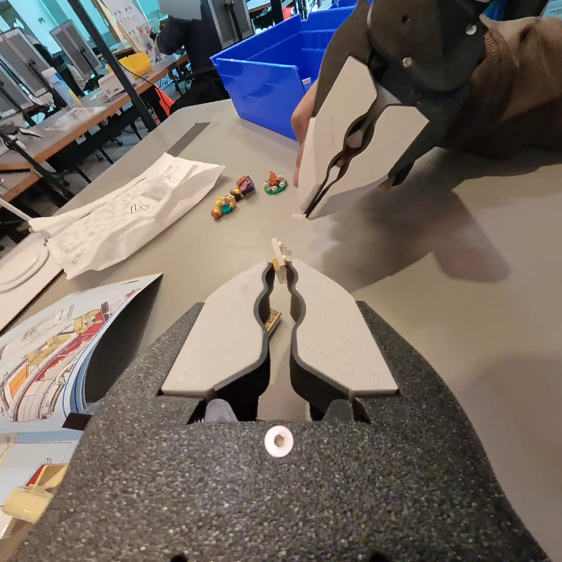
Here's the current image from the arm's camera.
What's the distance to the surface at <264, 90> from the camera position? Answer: The surface at <264, 90> is at a depth of 0.361 m.
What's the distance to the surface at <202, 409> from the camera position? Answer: The surface at <202, 409> is at a depth of 0.061 m.
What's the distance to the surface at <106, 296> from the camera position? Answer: The surface at <106, 296> is at a depth of 0.247 m.
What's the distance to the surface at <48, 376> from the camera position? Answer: The surface at <48, 376> is at a depth of 0.170 m.
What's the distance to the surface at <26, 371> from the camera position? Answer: The surface at <26, 371> is at a depth of 0.178 m.
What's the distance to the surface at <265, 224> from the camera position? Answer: The surface at <265, 224> is at a depth of 0.286 m.
